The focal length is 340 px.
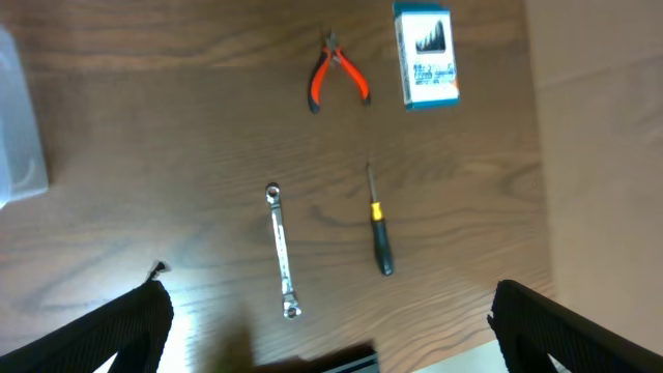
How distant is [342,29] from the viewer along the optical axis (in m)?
0.436

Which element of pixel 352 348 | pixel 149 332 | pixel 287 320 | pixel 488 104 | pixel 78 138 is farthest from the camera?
pixel 488 104

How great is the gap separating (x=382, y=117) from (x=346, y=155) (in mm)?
75

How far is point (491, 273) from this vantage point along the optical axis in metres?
0.526

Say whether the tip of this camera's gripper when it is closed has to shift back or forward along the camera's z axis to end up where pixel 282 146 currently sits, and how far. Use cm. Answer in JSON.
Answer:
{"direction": "forward", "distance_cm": 32.1}

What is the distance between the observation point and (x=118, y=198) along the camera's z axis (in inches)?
14.22

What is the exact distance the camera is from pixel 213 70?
38.8 centimetres

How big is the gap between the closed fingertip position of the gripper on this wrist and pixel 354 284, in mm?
372

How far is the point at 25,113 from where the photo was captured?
333 millimetres

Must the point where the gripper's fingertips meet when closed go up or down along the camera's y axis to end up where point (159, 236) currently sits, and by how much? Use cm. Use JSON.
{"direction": "down", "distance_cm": 2.3}

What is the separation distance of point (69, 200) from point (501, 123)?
0.581m

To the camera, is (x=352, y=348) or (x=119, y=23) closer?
(x=119, y=23)

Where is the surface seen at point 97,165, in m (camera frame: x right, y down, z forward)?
(-0.245, -0.021, 0.354)

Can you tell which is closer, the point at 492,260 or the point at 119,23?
the point at 119,23

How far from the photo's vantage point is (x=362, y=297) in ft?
1.494

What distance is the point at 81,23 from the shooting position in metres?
0.345

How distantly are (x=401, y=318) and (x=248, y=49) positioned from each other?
1.349 ft

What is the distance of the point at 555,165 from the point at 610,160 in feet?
0.247

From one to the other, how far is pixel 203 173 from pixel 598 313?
62.2 centimetres

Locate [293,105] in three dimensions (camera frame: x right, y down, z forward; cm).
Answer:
(-4.3, -9.9, 41.9)

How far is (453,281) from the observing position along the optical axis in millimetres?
503

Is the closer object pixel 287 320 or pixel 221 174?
pixel 221 174

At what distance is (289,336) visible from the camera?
42.5 cm

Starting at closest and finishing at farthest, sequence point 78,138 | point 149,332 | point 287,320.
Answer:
point 149,332, point 78,138, point 287,320

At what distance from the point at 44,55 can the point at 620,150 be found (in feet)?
2.322

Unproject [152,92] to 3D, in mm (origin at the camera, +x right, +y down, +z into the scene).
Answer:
(-194, -102, 369)

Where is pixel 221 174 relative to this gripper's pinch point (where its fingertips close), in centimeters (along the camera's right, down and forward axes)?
(-12.5, -4.7, 29.9)
